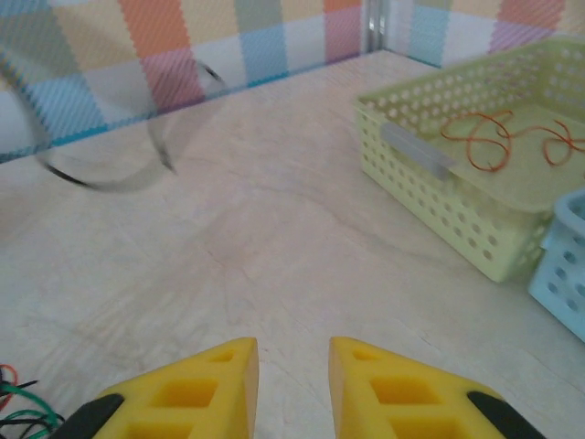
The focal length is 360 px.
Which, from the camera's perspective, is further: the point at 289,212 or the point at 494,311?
the point at 289,212

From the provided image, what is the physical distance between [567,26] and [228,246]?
1.625 ft

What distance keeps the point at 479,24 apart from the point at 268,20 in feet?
1.125

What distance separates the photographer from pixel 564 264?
0.219 meters

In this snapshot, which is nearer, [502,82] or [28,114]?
[502,82]

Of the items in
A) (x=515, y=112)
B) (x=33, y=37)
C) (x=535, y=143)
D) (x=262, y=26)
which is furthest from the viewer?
(x=262, y=26)

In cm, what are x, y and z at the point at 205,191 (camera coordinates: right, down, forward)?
(-9.3, -3.3, 40.4)

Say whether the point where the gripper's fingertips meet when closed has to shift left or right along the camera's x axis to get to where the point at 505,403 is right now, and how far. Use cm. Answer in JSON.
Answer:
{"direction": "right", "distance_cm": 3.5}

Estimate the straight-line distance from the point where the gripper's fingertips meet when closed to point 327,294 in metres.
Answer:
0.192

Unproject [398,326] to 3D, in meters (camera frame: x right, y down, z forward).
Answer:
(0.079, 0.075, 0.255)

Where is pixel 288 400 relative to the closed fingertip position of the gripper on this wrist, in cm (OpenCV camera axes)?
(-0.1, 7.8, 13.2)

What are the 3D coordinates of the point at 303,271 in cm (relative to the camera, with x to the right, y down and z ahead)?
(1.2, 4.2, 30.2)

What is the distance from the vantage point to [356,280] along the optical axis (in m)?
0.289

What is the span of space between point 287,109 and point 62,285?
377 mm

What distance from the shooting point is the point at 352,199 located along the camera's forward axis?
0.366 meters

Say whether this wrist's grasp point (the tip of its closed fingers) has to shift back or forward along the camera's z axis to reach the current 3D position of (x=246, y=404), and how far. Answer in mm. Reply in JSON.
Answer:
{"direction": "back", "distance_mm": 19}

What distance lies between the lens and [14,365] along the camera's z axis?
26.2 cm

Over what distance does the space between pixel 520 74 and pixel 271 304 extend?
407 mm

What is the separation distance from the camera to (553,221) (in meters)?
0.214

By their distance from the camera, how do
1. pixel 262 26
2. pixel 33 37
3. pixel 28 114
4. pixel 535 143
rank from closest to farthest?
pixel 535 143, pixel 33 37, pixel 28 114, pixel 262 26

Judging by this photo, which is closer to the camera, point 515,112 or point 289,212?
point 289,212

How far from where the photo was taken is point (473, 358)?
0.232m

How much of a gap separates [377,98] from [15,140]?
550mm

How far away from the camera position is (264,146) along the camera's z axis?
1.528 ft

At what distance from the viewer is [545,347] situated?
231 millimetres

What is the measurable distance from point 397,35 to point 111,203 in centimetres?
61.3

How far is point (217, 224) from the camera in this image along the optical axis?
35.9cm
